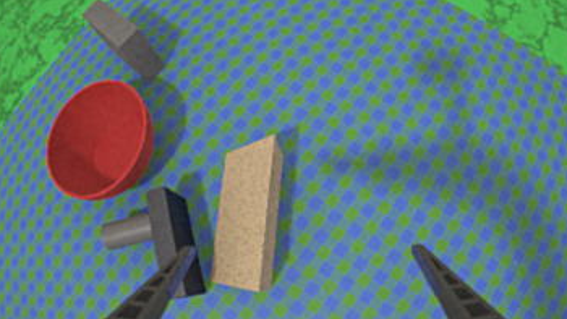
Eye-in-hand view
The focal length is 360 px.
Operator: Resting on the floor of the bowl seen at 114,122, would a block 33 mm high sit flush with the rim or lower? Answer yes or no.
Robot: Yes
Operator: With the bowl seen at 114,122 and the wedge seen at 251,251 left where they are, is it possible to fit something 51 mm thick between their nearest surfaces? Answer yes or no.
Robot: Yes
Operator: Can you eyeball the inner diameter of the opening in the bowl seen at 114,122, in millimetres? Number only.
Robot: 129
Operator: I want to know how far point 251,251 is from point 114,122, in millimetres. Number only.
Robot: 244
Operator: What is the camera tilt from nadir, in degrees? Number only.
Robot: 19
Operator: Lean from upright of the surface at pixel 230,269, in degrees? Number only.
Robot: 45
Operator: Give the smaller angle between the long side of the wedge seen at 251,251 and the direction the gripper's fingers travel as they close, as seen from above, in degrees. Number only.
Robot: 85
